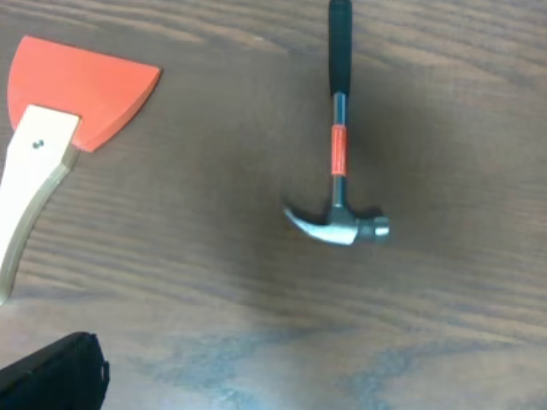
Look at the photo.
Work out how far pixel (312, 218) is from the camera's viewpoint. (in mm)
That's 303 millimeters.
Is pixel (0, 365) more distant from the camera than 100 millimeters? (Y/N)
Y
Check whether the distance from the camera to pixel (306, 66) exceeds 220 millimeters. (Y/N)
Y
Distance of pixel (393, 19) from camera < 600 millimeters? (Y/N)
Y
How far is pixel (272, 119) from me, looking through this camera in mm?
It's 324 millimeters away.
What distance is pixel (181, 125) from the camera at in mm?
Looks like 327 millimeters.
distance camera pixel (419, 76)
(in mm)
Roughly 326 millimeters from the viewpoint.
